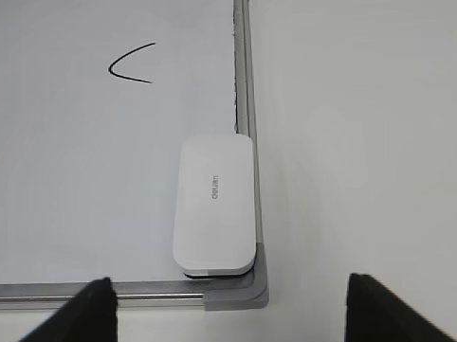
Tell me how much farther the gripper must advance to line up with the eraser seen at (x=214, y=205). In mm, please. No need to be exact. Answer: 223
Left/right offset of the eraser seen at (x=214, y=205) with respect to the end effector (mm)? No need to be exact. Count right as positive. Answer: -7
